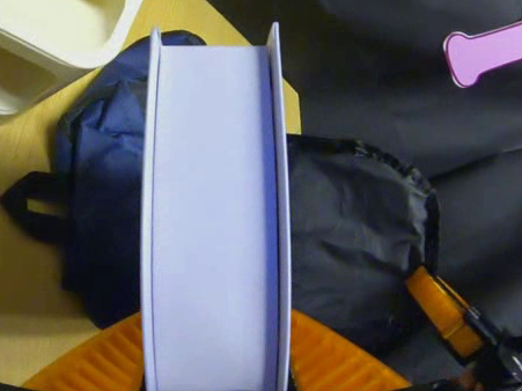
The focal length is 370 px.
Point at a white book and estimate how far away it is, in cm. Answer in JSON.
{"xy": [217, 212], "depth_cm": 10.0}
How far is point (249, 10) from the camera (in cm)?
58.7
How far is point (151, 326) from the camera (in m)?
0.090
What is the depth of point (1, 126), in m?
0.273
